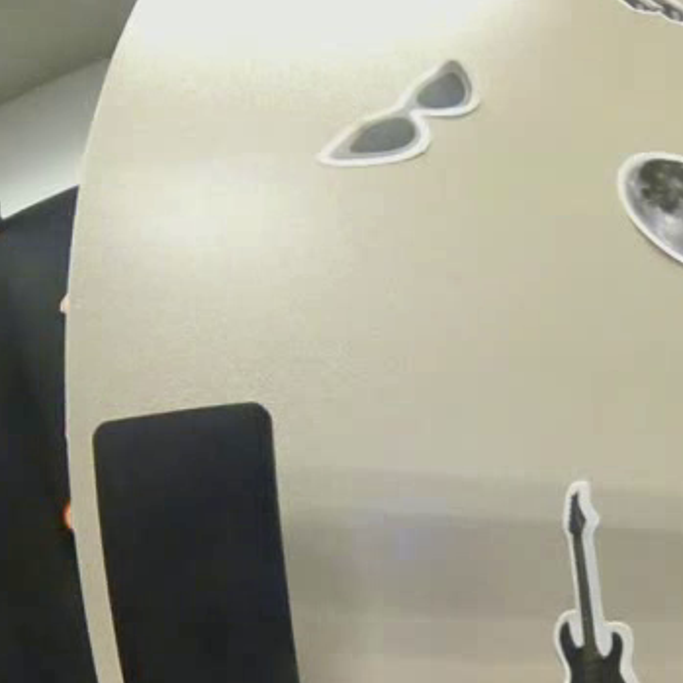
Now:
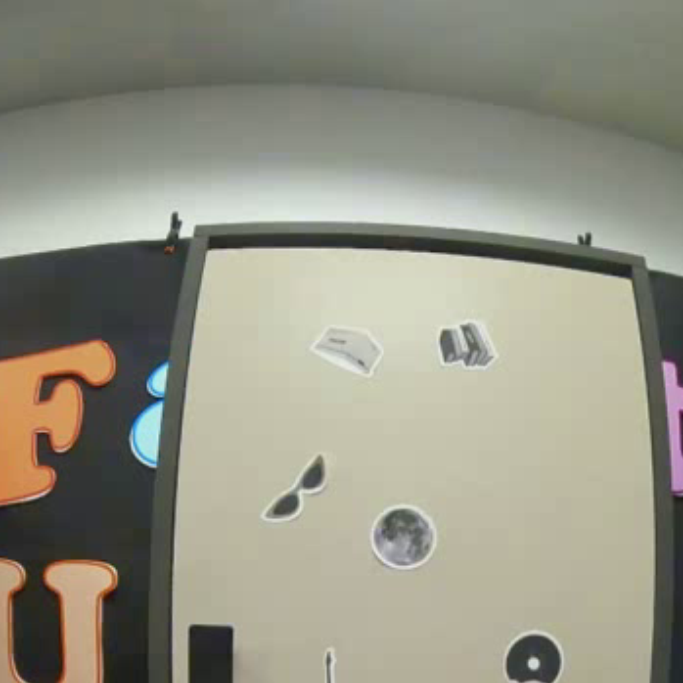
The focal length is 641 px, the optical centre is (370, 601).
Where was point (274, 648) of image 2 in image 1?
[418, 500]
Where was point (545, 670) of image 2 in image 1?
out of view
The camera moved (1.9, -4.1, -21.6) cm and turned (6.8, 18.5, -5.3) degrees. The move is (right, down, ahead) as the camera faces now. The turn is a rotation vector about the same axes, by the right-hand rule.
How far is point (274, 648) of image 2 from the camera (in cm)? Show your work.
Match in image 1: (418, 500)
Lens distortion: too large to triangulate
Depth by eye: about 36.0 cm
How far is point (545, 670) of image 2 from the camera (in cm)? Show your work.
Match in image 1: out of view, so can't triangulate
Depth by eye: about 37.0 cm
